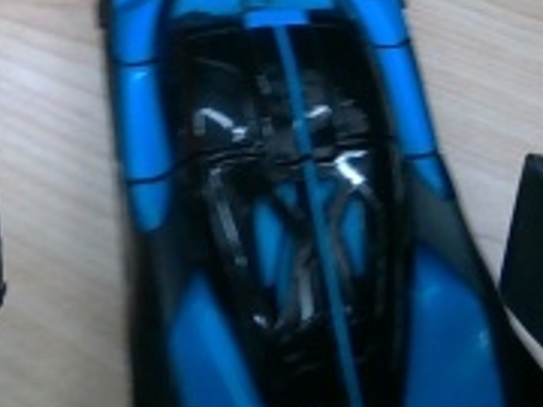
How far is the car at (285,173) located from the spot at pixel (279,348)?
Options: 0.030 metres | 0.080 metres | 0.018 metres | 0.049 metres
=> 0.030 metres
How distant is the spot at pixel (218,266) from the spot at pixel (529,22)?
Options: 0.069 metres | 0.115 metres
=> 0.115 metres
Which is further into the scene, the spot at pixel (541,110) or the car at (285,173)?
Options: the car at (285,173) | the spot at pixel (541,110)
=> the spot at pixel (541,110)
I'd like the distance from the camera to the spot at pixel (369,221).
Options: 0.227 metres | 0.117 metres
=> 0.117 metres
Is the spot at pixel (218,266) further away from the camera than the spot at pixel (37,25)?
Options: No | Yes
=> No
